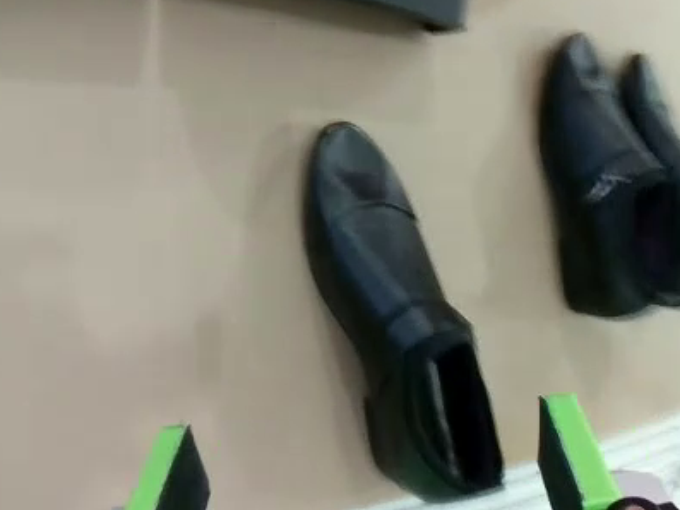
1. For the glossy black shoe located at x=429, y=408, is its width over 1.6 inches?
yep
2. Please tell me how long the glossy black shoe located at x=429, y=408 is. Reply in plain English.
The physical length of the glossy black shoe located at x=429, y=408 comes to roughly 10.4 inches.
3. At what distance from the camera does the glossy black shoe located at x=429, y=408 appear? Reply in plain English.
The distance from the camera to the glossy black shoe located at x=429, y=408 is 14.9 inches.
